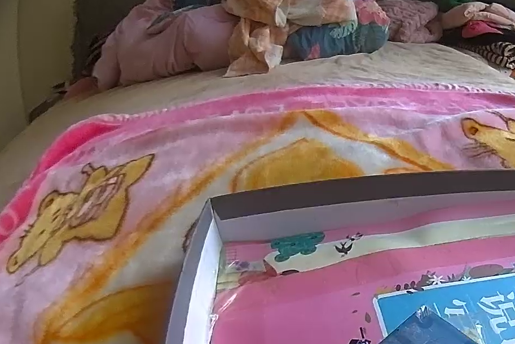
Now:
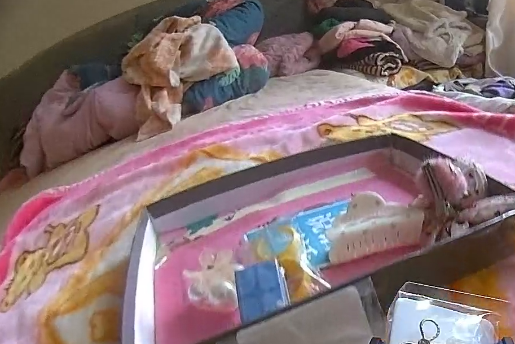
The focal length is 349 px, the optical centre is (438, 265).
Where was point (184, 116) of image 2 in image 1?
[285, 60]
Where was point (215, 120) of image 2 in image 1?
[321, 73]
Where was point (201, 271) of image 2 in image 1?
out of view
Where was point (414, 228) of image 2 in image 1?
out of view
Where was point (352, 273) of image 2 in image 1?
out of view
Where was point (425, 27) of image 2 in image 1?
out of view
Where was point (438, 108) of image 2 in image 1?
out of view
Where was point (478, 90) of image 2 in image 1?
out of view
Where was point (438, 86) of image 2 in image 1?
out of view
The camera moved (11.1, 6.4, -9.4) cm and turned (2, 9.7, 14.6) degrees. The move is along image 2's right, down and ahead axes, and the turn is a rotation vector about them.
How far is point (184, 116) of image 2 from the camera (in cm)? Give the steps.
In image 1: (285, 60)
Lens distortion: too large to triangulate
Estimated depth ≈ 79.9 cm
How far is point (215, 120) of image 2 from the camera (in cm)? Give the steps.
In image 1: (321, 73)
Lens distortion: too large to triangulate
Estimated depth ≈ 71.6 cm
